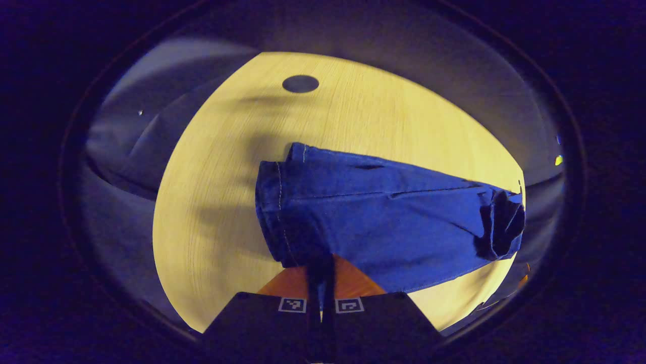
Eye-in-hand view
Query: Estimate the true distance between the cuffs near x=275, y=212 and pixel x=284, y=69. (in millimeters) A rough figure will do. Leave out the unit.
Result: 255
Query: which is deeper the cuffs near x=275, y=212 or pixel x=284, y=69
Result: pixel x=284, y=69
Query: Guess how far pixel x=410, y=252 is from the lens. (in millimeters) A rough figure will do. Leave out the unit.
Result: 150
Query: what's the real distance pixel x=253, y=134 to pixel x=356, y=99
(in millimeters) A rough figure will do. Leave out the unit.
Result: 150
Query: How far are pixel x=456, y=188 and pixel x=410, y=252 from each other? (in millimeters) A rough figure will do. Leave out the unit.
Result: 131
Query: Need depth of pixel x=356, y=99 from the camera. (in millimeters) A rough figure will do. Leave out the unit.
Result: 197
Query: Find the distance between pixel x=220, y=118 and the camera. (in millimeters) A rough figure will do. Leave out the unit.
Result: 175
